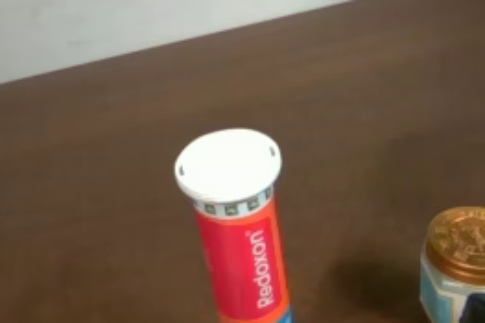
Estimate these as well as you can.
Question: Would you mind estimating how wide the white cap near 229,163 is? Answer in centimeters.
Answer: Looks like 3.2 cm.

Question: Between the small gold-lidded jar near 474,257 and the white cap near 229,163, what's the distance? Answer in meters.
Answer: Around 0.128 m, point to point.

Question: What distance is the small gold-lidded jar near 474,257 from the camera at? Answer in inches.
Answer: The camera is 9.5 in from the small gold-lidded jar near 474,257.

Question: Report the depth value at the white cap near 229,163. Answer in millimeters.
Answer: 181 mm.

